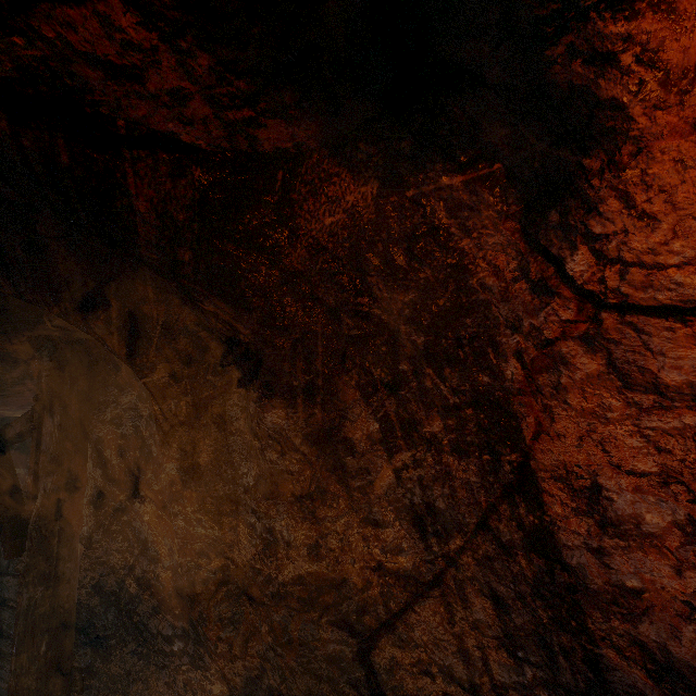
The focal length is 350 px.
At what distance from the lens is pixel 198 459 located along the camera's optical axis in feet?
8.28

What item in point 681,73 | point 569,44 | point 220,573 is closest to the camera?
point 681,73

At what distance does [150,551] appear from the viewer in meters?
3.19

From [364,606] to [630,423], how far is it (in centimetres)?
163

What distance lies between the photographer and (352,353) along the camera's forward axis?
208cm

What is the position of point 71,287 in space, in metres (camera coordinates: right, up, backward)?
(-1.76, 0.38, -2.22)

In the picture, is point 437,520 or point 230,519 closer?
point 437,520

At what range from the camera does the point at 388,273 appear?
1.97 m

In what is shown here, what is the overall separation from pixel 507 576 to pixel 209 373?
7.20 ft

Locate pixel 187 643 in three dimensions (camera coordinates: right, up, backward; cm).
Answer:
(-140, -257, -303)

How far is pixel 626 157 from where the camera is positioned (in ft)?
4.17

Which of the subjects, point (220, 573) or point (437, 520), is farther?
point (220, 573)

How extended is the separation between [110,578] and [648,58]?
17.6ft

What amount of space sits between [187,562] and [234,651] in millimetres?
649

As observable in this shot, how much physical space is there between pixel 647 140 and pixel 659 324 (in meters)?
0.65

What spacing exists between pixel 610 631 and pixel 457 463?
813 millimetres

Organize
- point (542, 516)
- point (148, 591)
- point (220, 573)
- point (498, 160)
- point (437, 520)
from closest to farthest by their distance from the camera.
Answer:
point (542, 516) → point (498, 160) → point (437, 520) → point (220, 573) → point (148, 591)

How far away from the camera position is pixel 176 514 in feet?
8.23

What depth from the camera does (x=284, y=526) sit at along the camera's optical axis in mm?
2105

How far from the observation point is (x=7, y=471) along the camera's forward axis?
3648 millimetres

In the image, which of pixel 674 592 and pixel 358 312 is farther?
pixel 358 312

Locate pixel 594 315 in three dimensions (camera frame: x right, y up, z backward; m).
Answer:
(1.00, 0.13, -1.41)

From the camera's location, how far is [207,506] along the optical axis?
8.14ft
